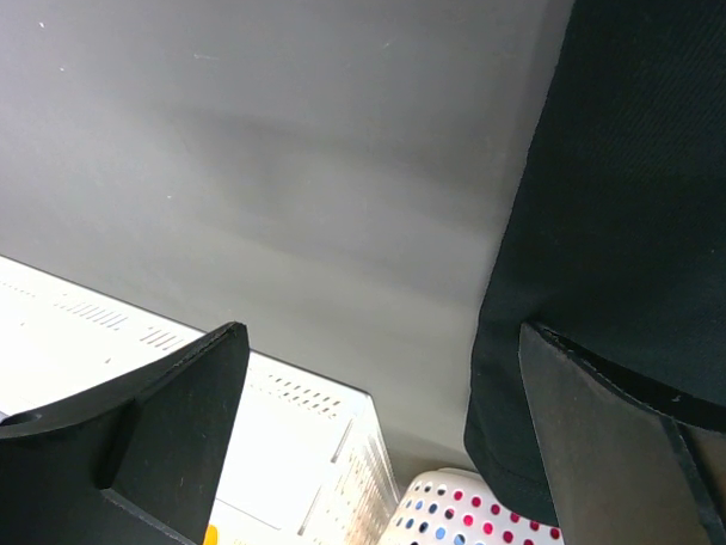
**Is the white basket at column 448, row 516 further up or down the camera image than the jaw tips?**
down

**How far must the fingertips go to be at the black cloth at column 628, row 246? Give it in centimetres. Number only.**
7.5

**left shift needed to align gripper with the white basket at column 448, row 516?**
nope

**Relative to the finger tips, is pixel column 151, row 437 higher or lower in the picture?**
lower

